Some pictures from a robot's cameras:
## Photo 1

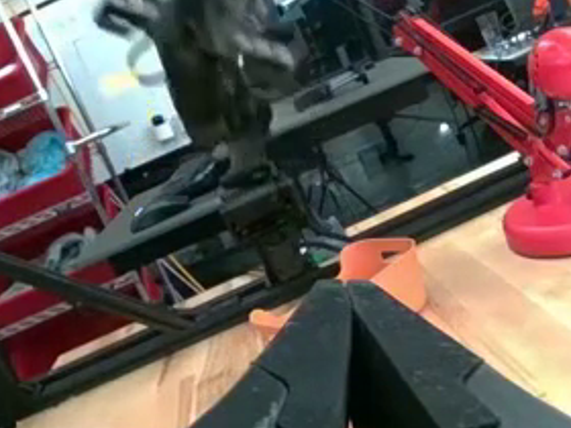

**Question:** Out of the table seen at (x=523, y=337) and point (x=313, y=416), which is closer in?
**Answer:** point (x=313, y=416)

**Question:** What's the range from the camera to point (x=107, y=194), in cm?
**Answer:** 212.3

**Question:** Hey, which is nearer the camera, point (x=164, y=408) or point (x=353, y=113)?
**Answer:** point (x=164, y=408)

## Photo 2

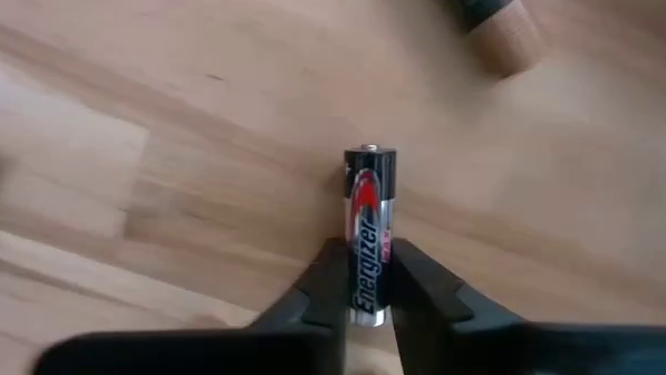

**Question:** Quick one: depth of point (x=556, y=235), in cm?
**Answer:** 11.8

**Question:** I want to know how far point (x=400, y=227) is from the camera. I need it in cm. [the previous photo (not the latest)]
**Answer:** 83.0

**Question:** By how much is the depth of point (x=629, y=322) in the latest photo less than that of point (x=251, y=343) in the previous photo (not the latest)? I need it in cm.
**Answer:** 57.9

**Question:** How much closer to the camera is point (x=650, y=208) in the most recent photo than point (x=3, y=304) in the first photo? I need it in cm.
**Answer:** 190.4

